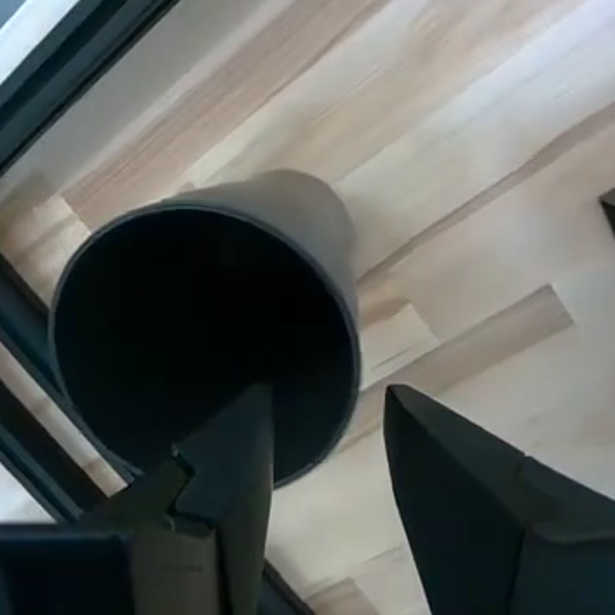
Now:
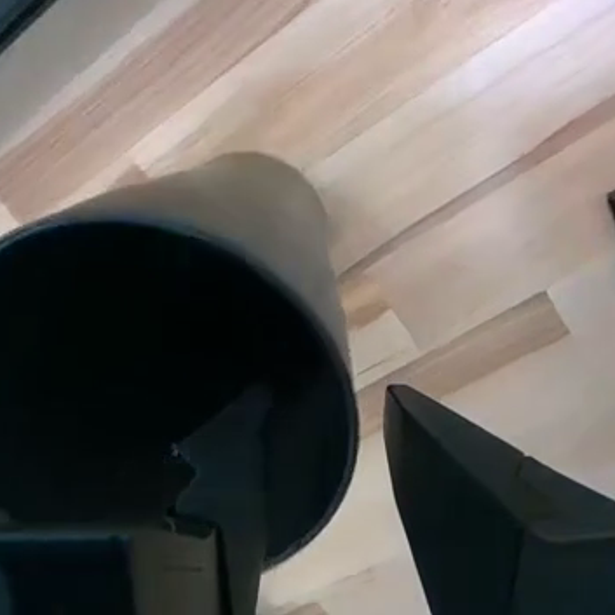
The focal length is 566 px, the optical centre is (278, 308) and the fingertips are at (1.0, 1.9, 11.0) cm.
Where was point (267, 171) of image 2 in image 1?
[299, 184]
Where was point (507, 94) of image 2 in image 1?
[502, 115]
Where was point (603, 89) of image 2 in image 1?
[586, 108]
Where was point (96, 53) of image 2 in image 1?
[158, 93]
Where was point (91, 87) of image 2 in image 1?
[151, 123]
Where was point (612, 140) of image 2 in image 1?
[599, 150]
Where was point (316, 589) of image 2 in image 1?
[350, 566]
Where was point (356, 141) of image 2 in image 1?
[374, 159]
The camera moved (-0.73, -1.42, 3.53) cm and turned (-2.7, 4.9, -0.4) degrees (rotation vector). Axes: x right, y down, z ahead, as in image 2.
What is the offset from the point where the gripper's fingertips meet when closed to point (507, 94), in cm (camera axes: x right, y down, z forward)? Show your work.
In image 1: (502, 115)
Lens distortion: small
Corrected for the turn = (502, 115) rotated by (2.7, -4.9, 0.4) degrees = (452, 92)
Disparity in x = 452 − 507 = -55 px
Pixels from centre = 452 − 278 = 174 px
Depth = (focal length × move right − pixels from centre × move ahead) ÷ disparity = (566 × (-0.73) − 174 × 3.53) ÷ (-55) = (-413.18 − 614.22) ÷ (-55) = -1027.4 ÷ (-55) = 18.7 cm
Right of the camera = (x − centre x) × depth ÷ focal length = (507 − 278) × 18.7 ÷ 566 = 7.6 cm
Down from the camera = (y − centre y) × depth ÷ focal length = (94 − 308) × 18.7 ÷ 566 = -7.1 cm
Offset = (right, down, depth) − fingertips = (7.6, -7.1, 18.7) − (1.0, 1.9, 11.0) = (6.6, -9.0, 7.7) cm
Between the fingers? no
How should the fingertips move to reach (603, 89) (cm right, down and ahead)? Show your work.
In image 1: (586, 108)
Lens distortion: small
Corrected for the turn = (586, 108) rotated by (2.7, -4.9, 0.4) degrees = (532, 89)
Disparity in x = 532 − 603 = -71 px
Pixels from centre = 532 − 278 = 254 px
Depth = (focal length × move right − pixels from centre × move ahead) ÷ disparity = (566 × (-0.73) − 254 × 3.53) ÷ (-71) = (-413.18 − 896.62) ÷ (-71) = -1309.8 ÷ (-71) = 18.4 cm
Right of the camera ≈ 10.7 cm
Down from the camera ≈ -7.2 cm
Offset = (right, down, depth) − fingertips = (10.7, -7.2, 18.4) − (1.0, 1.9, 11.0) = (9.7, -9.1, 7.4) cm
Between the fingers? no
